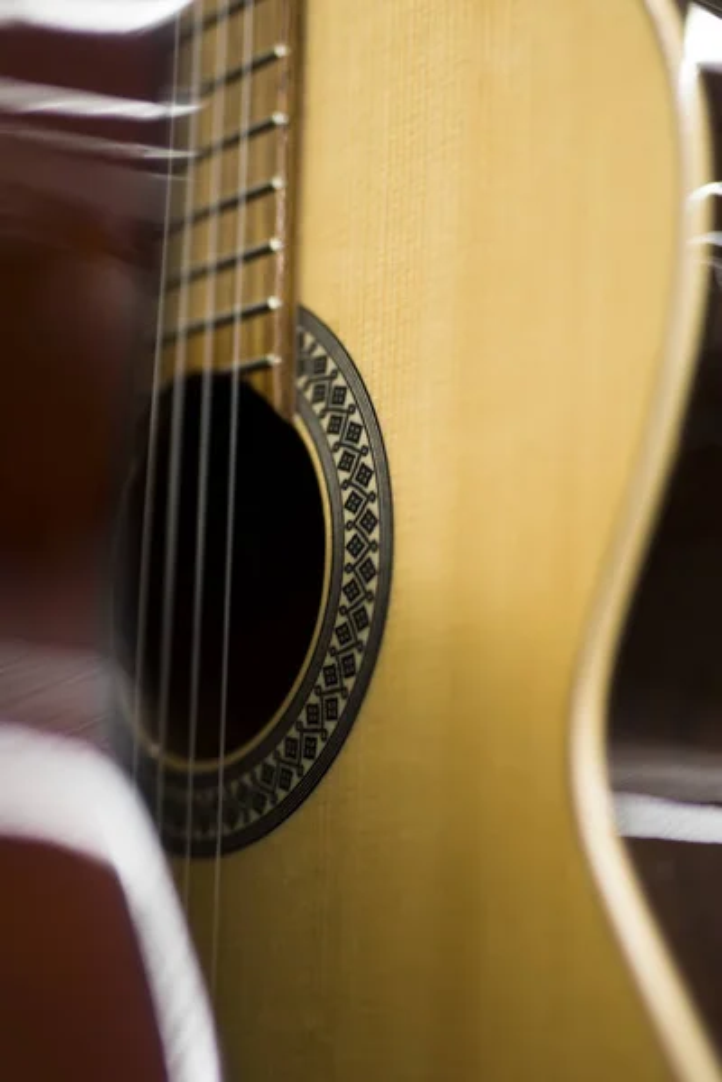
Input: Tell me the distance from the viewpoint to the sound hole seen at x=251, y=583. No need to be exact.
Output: 0.44m
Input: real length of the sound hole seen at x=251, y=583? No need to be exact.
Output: 0.08m
